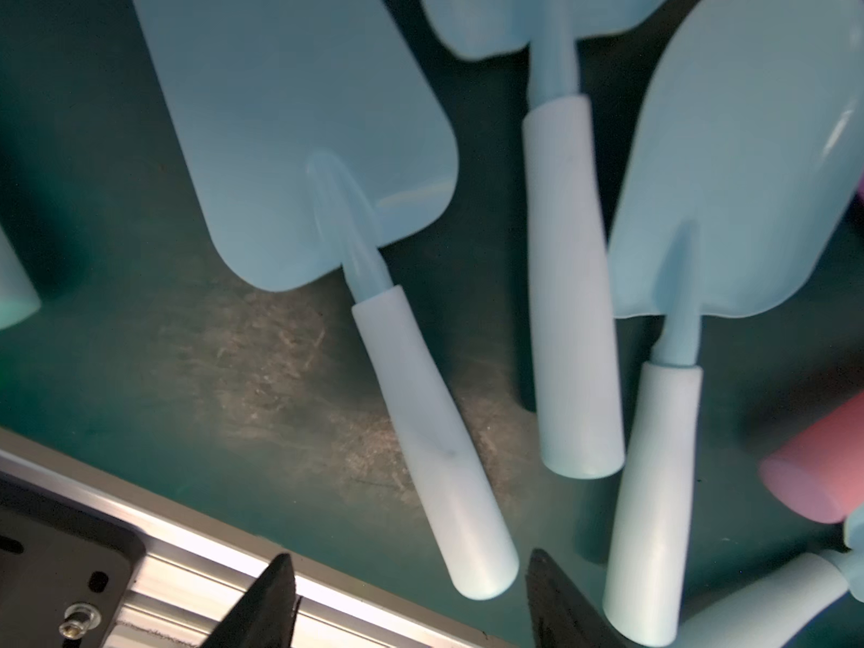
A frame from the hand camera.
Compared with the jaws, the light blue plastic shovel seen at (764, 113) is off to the right.
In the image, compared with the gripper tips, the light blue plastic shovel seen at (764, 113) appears higher.
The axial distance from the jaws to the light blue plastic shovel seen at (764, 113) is 54 millimeters.
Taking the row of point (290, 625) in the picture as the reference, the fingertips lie above it.
